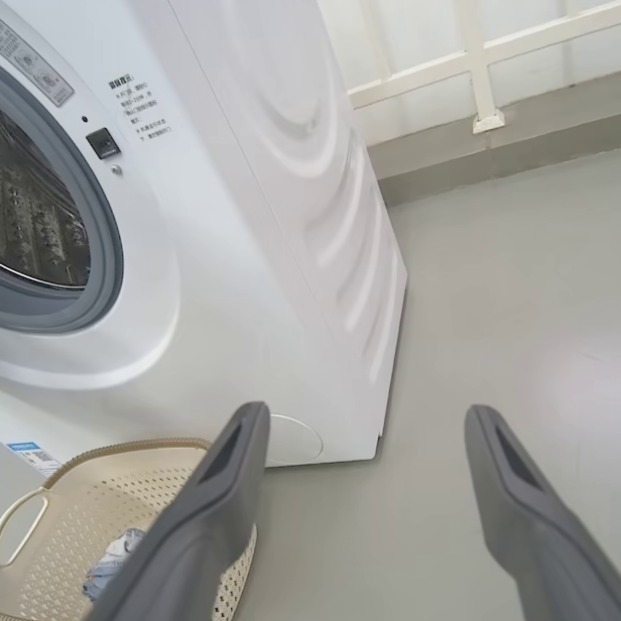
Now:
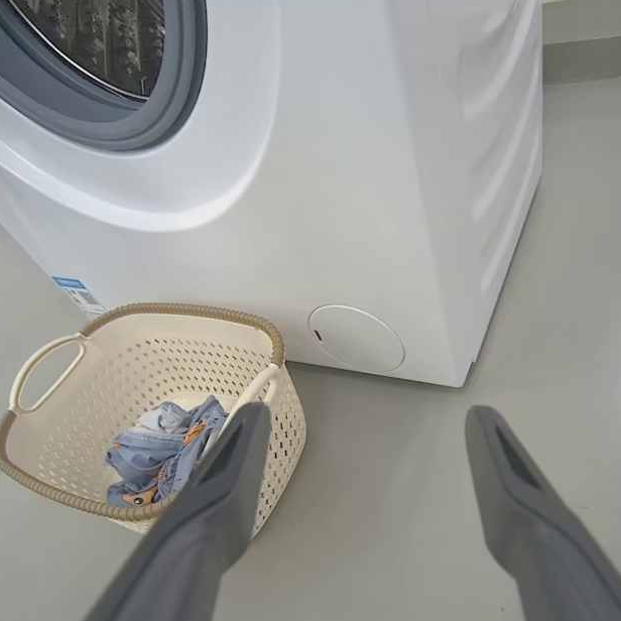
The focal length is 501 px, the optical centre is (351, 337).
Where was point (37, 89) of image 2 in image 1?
out of view
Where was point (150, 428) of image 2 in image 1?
[118, 555]
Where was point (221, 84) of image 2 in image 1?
[140, 274]
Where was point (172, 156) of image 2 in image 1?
[107, 327]
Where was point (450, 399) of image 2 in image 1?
[368, 471]
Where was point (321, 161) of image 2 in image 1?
[222, 315]
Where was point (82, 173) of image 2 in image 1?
[31, 353]
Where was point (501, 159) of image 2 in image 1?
[362, 280]
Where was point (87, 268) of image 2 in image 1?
[40, 431]
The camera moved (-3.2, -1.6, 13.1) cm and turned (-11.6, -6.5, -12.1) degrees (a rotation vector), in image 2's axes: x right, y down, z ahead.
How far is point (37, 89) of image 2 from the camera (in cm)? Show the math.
Same point in image 1: out of view, so can't triangulate
Depth by eye ≈ 46.5 cm
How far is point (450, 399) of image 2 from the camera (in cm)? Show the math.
Same point in image 1: (368, 471)
Lens distortion: small
Corrected for the turn = (368, 471) rotated by (11.6, 6.5, 12.1) degrees = (406, 374)
Parallax in x = 406 − 450 = -44 px
Pixels from centre = 406 − 351 = 55 px
Depth = (focal length × move right − pixels from centre × move ahead) ÷ parallax = (501 × (-3.2) − 55 × 13.1) ÷ (-44) = (-1603.2 − 720.5) ÷ (-44) = -2323.7 ÷ (-44) = 52.8 cm
